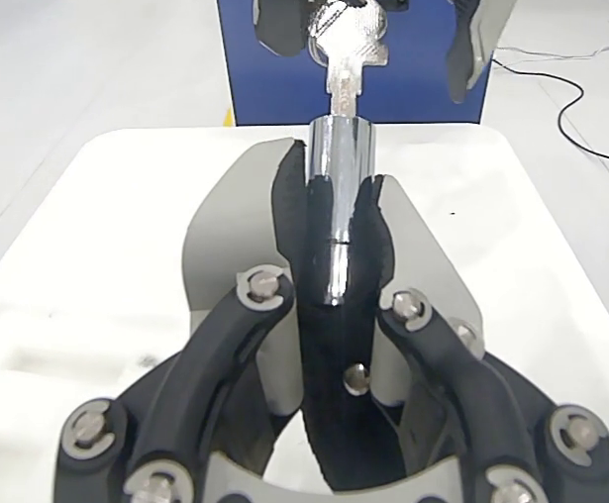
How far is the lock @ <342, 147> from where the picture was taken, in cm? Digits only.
12.5
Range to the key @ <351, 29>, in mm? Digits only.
137
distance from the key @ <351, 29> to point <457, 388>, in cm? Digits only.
10.8
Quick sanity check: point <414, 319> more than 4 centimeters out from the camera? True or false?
True
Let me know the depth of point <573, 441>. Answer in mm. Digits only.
72
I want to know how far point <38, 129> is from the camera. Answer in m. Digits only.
1.882
